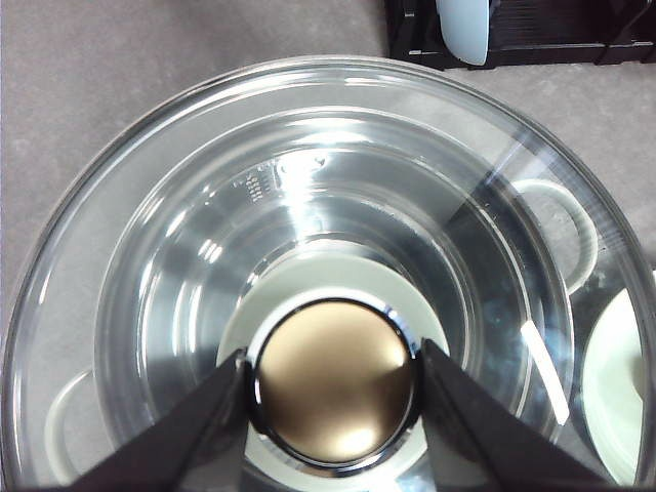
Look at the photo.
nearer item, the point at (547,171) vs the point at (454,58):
point at (547,171)
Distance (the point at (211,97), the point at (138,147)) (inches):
1.2
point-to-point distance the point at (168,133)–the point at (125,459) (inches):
5.1
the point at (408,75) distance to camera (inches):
6.9
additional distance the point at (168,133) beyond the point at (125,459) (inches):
4.1
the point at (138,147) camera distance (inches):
6.6
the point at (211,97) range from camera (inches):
6.7
